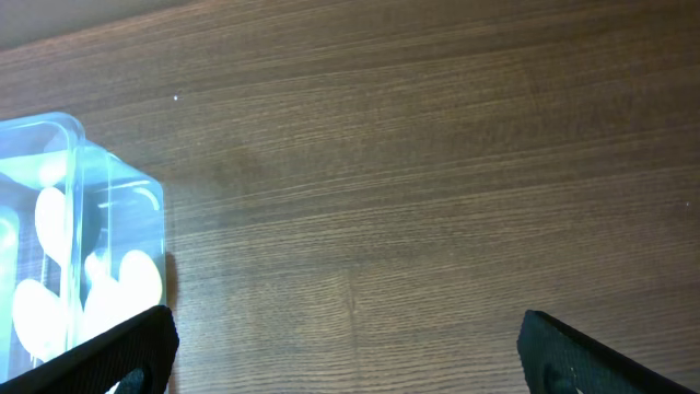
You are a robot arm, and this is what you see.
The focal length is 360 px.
Question: how much distance between gripper fingers and the container at pixel (81, 203)
[cm]
Answer: 19.1 centimeters

